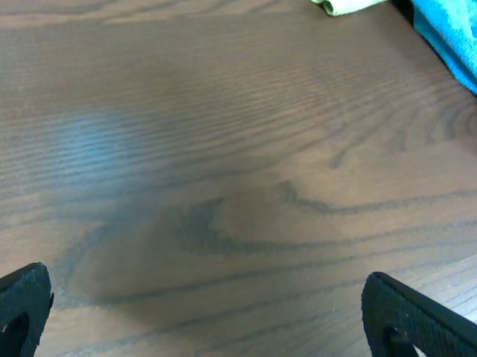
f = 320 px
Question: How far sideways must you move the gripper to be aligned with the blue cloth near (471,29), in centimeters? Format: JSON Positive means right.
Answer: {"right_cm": 27.2}

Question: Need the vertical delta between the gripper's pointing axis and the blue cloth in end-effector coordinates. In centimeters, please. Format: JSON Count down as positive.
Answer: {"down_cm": -7.4}

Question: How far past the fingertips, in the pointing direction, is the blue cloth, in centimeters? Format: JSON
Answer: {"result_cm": 29.2}

